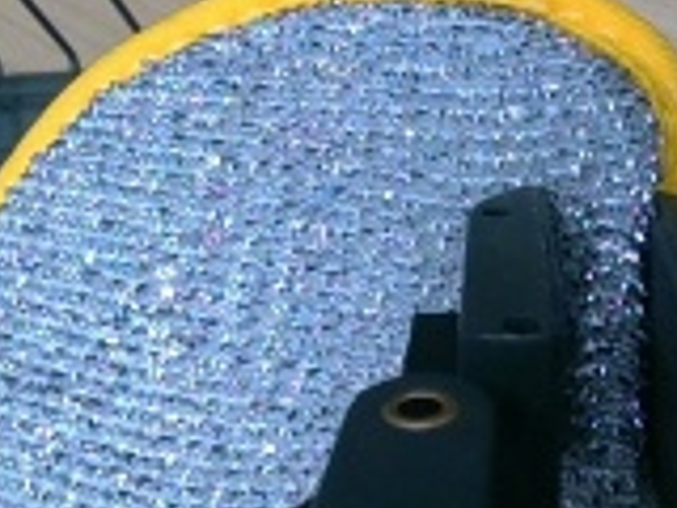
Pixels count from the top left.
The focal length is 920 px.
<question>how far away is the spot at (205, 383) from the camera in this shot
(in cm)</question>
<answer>11.9 centimeters</answer>
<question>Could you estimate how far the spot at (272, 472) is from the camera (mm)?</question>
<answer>110 millimeters</answer>
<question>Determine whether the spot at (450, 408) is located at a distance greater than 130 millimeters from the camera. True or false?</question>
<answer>false</answer>
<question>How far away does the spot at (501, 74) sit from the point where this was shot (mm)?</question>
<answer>121 millimeters</answer>
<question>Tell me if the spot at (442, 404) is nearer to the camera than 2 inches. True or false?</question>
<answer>false</answer>
